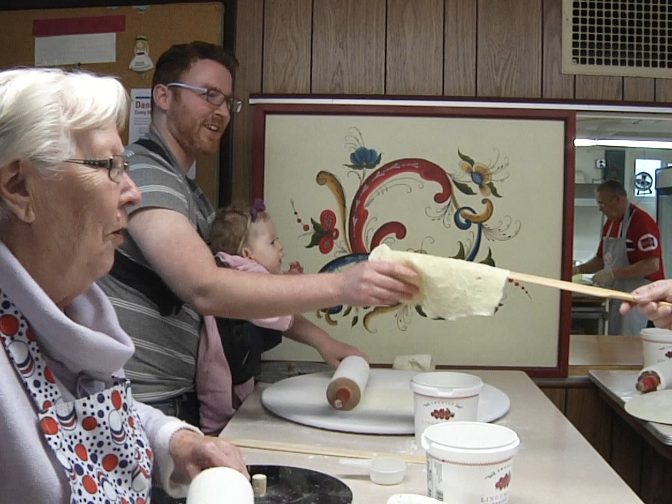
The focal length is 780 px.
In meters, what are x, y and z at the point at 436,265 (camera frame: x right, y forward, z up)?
(0.22, 1.71, -0.03)

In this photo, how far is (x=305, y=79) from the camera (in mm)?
2777

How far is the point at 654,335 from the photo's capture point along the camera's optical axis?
2508 mm

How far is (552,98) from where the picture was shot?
276cm

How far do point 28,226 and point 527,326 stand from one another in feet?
6.62

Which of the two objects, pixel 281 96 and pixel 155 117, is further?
pixel 281 96

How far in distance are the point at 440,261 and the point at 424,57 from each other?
1270 millimetres

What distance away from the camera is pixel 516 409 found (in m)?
2.12

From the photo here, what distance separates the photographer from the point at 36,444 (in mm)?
989

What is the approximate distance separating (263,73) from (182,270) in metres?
1.18

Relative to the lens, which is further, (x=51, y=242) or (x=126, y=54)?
(x=126, y=54)

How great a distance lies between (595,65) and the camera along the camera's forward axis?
2745 mm

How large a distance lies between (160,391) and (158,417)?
0.53 metres

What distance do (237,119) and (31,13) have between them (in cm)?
85

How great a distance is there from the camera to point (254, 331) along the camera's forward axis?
2225 mm

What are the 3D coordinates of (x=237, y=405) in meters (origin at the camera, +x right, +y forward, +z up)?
(-0.29, 2.30, -0.45)

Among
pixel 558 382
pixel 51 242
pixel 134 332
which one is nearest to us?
pixel 51 242

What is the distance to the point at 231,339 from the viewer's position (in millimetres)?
2139

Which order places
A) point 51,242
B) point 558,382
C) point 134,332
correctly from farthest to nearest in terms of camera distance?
point 558,382 > point 134,332 > point 51,242

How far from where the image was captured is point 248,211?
2.41 m

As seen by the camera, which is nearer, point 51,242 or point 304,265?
point 51,242

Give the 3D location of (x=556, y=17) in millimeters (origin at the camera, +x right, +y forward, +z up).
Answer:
(779, 2755, 828)

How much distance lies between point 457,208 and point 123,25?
1.36 metres
